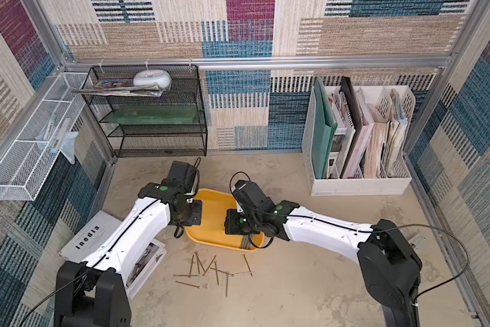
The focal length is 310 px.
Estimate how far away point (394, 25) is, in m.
0.892
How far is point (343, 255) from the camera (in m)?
0.576
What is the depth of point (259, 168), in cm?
118.3
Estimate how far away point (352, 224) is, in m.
0.570
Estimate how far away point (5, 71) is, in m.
0.730
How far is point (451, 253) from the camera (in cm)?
100.1
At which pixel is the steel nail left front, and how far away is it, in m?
(182, 282), 0.900 m
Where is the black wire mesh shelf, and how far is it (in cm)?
(142, 110), 109.5 cm
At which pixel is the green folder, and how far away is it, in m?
(323, 124), 0.866 m
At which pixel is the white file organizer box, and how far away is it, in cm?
(355, 137), 90.1 cm
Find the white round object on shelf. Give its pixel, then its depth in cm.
(161, 78), 90.1 cm
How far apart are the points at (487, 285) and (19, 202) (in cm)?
126.3
